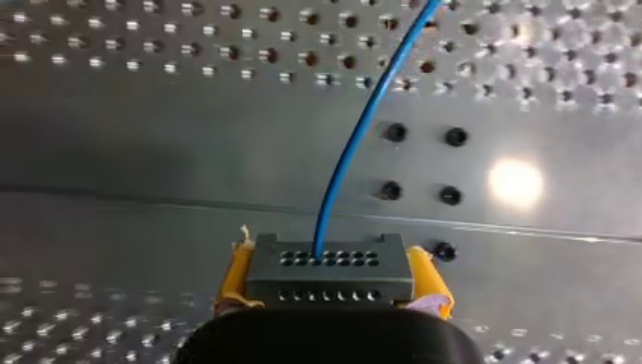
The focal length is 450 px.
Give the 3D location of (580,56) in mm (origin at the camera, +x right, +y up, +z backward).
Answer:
(129, 69, -229)

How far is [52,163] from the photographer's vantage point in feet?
0.810

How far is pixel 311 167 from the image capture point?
0.791ft

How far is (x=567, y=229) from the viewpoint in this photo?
0.239m

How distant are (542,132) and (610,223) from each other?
0.060 m

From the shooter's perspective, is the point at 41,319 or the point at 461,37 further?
the point at 41,319

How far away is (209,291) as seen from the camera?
0.826 feet

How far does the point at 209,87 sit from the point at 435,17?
12.0 cm

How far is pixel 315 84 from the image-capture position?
23.6 cm

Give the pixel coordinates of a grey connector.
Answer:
[333,263]

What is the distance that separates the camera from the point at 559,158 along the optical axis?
9.25 inches

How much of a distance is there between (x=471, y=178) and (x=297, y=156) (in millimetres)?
92

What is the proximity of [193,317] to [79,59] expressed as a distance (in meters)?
0.150

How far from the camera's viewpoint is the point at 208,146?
0.794 feet

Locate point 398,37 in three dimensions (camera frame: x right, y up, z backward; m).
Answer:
(0.038, 0.080, -0.231)

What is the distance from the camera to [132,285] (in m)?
0.253

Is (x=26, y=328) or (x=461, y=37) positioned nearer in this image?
(x=461, y=37)
